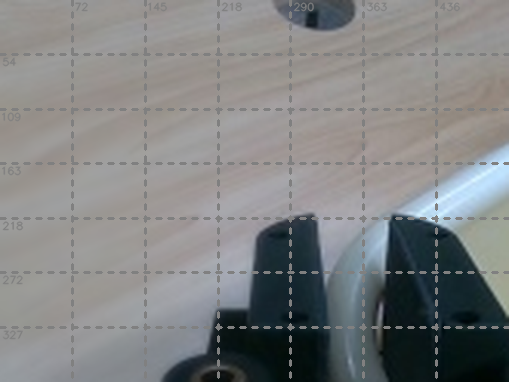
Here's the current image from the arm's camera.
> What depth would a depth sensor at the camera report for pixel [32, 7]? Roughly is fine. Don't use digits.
fifteen inches
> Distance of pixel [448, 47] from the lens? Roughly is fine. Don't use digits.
sixteen inches
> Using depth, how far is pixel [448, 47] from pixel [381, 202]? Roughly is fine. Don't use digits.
five inches
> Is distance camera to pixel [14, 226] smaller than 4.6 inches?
no
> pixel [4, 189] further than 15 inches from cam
no
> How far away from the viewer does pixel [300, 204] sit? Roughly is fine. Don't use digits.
twelve inches
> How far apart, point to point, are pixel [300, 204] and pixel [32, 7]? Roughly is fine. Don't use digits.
seven inches
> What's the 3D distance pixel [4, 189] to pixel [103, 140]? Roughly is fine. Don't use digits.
two inches
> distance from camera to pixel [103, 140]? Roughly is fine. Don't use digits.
thirteen inches
